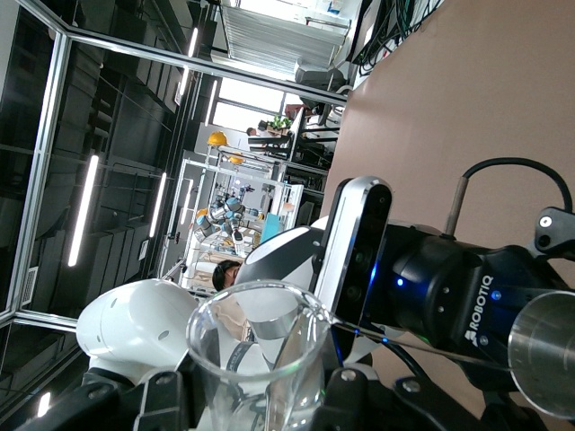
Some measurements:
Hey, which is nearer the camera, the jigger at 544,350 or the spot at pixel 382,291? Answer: the jigger at 544,350
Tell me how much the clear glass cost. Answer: I can't tell the glass's price from a photo.
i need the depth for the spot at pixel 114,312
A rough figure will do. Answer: 43 centimetres
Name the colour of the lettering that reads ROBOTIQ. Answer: White.
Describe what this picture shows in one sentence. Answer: A sideways view in a workshop or lab shows a clear glass in front of a black Robotiq device and white robot parts, with a metal cup at the right, a tan surface, and people and equipment in the background.
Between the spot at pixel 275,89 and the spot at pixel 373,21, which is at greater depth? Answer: the spot at pixel 275,89
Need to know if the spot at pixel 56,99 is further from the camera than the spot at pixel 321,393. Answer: yes
